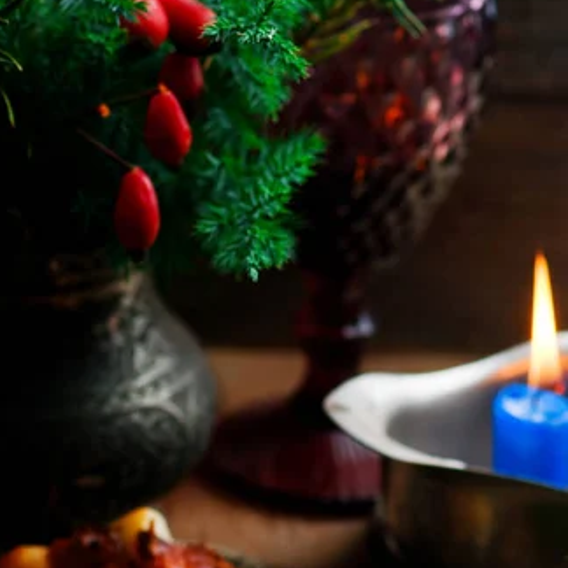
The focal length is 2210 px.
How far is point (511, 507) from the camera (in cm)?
66.7
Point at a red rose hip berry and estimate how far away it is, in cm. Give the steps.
Location: (137, 211)
Edge pixels: (135, 167), (137, 251)
Size in pixels = √((137 - 135)² + (251 - 167)²) = 84 px
True size ≈ 2.3 cm
Distance = focal length · true size / size in pixels = 2210 · 2.3 / 84 = 60.5 cm
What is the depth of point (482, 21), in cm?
74.0
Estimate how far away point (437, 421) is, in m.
0.73
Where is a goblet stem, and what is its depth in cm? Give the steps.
Location: (302, 419)
Edge pixels: (283, 498), (346, 276)
Size in pixels = √((346 - 283)² + (498 - 276)²) = 231 px
True size ≈ 8.4 cm
Distance = focal length · true size / size in pixels = 2210 · 8.4 / 231 = 80.4 cm
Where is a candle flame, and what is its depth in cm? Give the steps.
Location: (544, 333)
Edge pixels: (540, 253), (547, 388)
Size in pixels = √((547 - 540)² + (388 - 253)²) = 135 px
True size ≈ 4.4 cm
Distance = focal length · true size / size in pixels = 2210 · 4.4 / 135 = 72.0 cm
